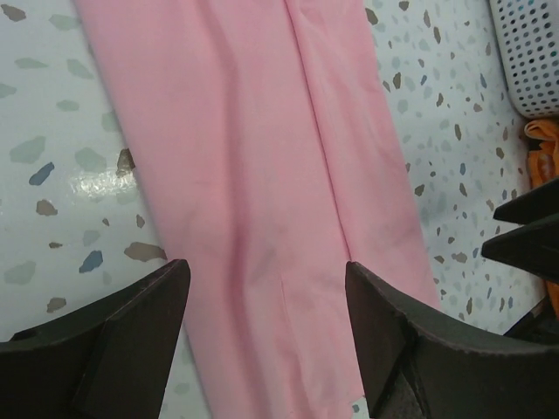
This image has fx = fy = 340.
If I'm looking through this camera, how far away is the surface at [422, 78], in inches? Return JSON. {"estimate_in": 15.2}
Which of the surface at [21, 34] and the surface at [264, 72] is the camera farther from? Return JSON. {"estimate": "surface at [264, 72]"}
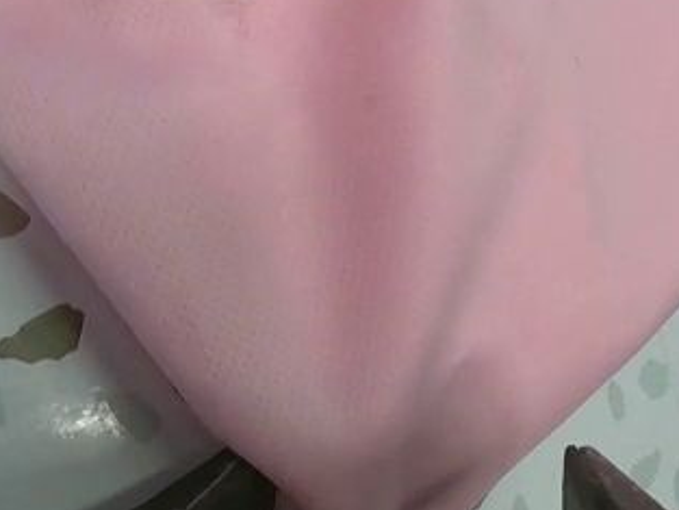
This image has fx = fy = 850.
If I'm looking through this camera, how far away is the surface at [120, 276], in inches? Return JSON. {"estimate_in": 5.1}
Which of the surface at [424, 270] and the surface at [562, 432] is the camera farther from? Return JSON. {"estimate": "surface at [562, 432]"}
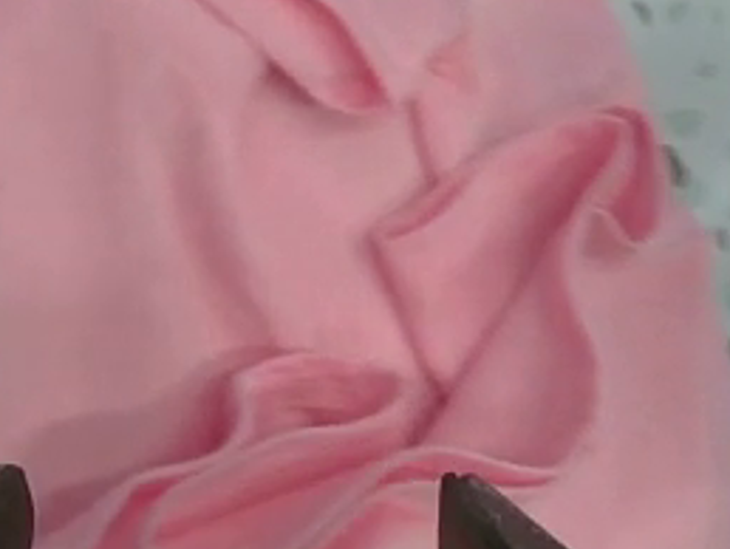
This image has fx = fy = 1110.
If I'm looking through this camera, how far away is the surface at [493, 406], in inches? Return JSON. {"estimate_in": 11.9}
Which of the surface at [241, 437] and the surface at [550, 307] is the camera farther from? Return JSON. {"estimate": "surface at [550, 307]"}
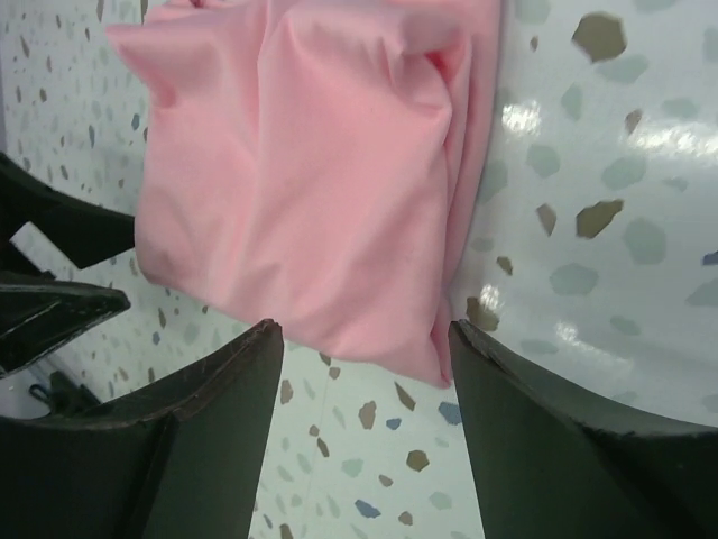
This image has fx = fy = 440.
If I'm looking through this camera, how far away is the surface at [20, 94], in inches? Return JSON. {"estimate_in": 20.9}
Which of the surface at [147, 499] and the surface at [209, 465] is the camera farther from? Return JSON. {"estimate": "surface at [209, 465]"}
